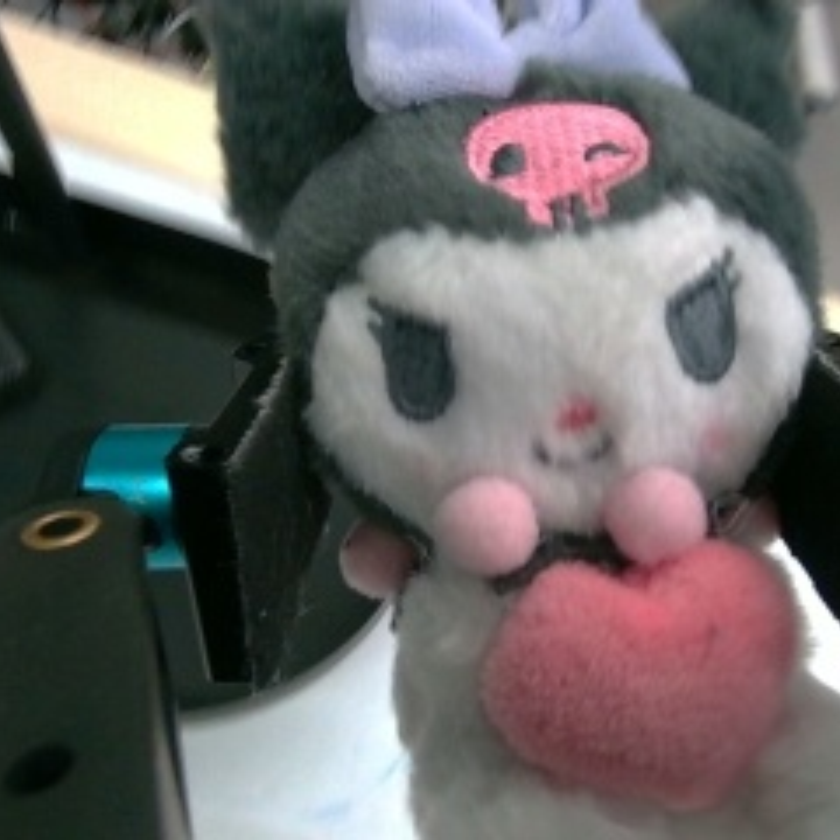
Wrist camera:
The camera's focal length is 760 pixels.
- Give your best guess for how wide the pink felt heart is. I need it in centimeters. No need to be exact. Number only.
= 3
- please estimate depth for the pink felt heart
I need it in centimeters. No need to be exact. Number only.
= 7
- In three-dimensional space, how far apart are the plush toy at pixel (526, 215) and the pink felt heart at pixel (638, 659), in centimeters? No need to be exact. Number only.
= 5
